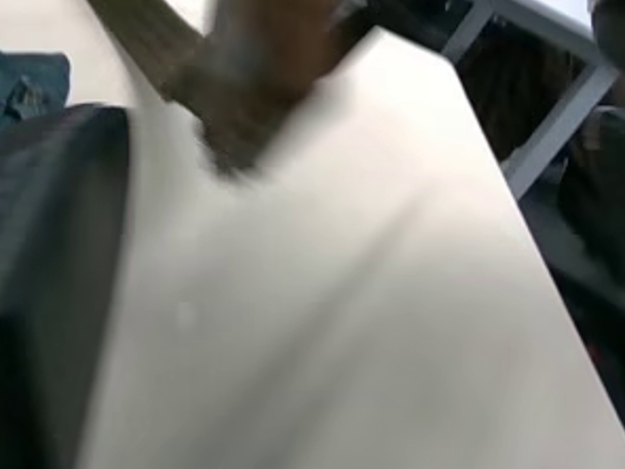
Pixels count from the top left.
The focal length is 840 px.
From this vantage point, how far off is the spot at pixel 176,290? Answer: 11.7 inches
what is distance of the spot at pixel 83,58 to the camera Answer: 15.3 inches
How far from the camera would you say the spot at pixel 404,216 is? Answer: 17.0 inches
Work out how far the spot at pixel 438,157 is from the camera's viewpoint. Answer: 20.3 inches
